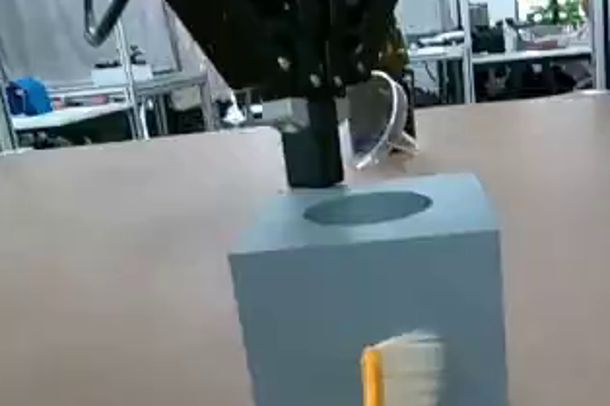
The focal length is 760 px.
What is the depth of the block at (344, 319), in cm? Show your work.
Actual size ~ 8.7 cm
Edge pixels: (242, 329), (501, 305)
Size in pixels = sqrt((501 - 242)**2 + (329 - 305)**2) = 260 px
Distance = focal length * actual size / size in pixels = 760 * 8.7 / 260 = 25.4 cm
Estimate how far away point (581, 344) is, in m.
0.345
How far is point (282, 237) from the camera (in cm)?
25.5
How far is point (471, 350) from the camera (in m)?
0.257
